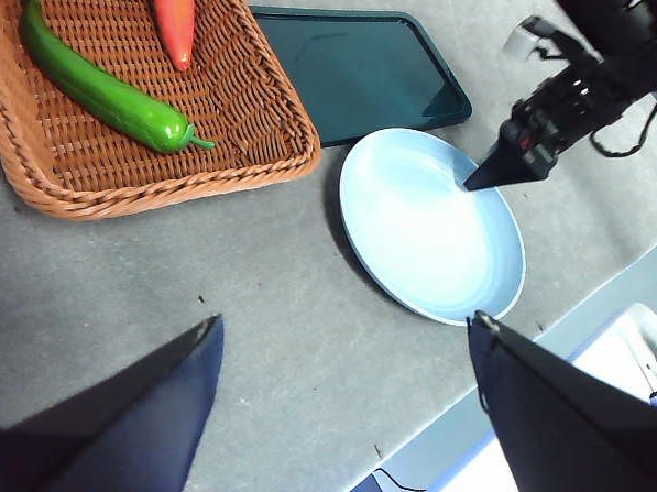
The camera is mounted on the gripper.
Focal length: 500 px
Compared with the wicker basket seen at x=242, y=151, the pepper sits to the left in the photo.
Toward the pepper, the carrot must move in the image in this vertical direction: down.
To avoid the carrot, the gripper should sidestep right.
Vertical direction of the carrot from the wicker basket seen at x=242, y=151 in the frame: up
